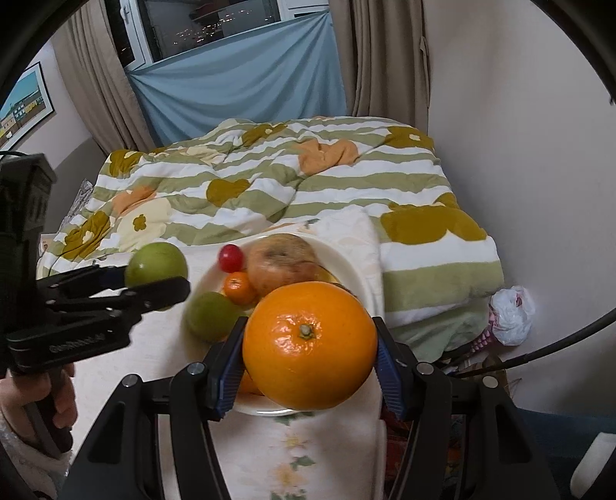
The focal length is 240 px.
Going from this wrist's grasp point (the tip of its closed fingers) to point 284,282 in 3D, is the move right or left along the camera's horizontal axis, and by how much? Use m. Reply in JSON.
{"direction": "left", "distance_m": 0.022}

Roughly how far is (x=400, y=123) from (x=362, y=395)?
1.127 m

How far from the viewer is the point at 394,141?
0.778m

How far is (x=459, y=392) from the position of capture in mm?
61

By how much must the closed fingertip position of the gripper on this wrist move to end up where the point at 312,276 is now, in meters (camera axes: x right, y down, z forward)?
(0.002, -0.024, 0.091)

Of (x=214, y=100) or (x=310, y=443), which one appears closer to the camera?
(x=310, y=443)

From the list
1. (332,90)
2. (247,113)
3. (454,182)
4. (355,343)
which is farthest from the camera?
(247,113)

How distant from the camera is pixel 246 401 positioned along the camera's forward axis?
176 mm

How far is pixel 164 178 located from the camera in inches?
32.01

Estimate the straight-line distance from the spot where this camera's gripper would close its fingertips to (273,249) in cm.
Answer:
10.9

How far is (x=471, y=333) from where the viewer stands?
0.472 metres

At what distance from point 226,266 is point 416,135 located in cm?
92.9

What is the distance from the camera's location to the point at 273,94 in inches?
44.24

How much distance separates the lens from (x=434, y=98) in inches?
31.21

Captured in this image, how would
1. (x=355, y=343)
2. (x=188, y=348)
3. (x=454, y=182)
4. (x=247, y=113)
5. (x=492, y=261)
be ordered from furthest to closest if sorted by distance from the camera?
(x=247, y=113) → (x=454, y=182) → (x=492, y=261) → (x=188, y=348) → (x=355, y=343)

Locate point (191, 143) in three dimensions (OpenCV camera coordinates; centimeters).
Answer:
(-63.0, -64.3, 104.8)

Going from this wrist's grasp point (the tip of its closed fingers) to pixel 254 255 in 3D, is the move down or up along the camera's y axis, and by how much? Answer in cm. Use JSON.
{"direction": "up", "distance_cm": 4.3}

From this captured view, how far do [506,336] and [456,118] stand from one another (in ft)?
2.626

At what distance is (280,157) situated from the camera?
71.1 cm

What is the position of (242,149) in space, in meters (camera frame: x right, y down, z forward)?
(-0.296, -0.510, 0.946)

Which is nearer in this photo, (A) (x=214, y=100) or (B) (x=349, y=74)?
(B) (x=349, y=74)

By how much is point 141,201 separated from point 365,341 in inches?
41.12

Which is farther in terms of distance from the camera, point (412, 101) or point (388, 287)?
point (412, 101)

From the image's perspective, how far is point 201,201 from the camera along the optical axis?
0.693 metres

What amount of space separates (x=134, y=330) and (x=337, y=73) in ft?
4.747

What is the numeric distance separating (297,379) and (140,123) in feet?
5.580

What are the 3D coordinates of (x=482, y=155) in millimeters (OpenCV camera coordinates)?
(580, -360, 570)
